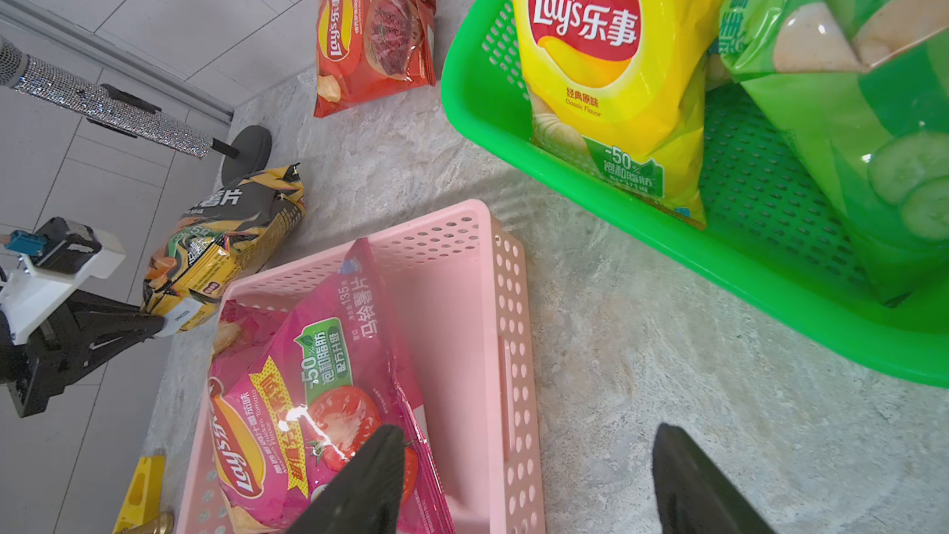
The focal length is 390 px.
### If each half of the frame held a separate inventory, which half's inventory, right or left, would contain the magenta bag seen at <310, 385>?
left

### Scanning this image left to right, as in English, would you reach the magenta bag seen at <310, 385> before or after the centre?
before

